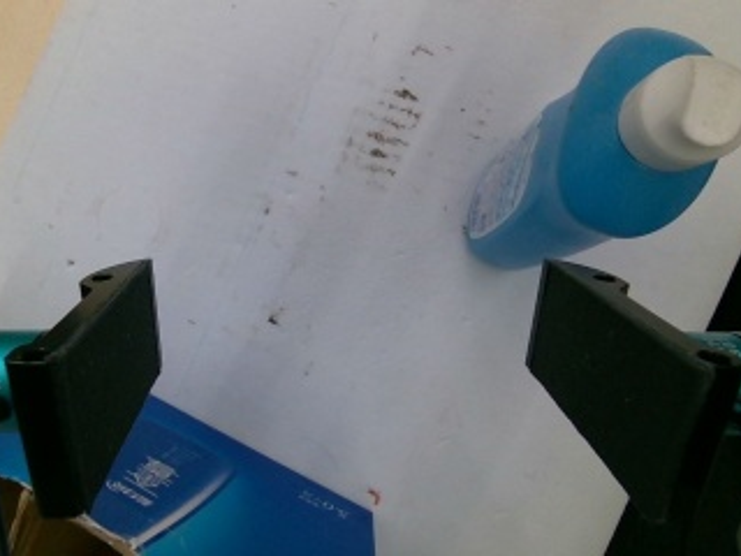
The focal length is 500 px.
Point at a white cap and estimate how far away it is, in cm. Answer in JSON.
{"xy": [688, 112], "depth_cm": 14.2}
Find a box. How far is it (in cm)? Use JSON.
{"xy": [197, 496], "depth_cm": 24.4}
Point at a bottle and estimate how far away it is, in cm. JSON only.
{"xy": [605, 170], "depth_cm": 17.4}
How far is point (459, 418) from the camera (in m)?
0.33
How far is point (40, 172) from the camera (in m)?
0.37
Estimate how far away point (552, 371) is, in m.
0.11
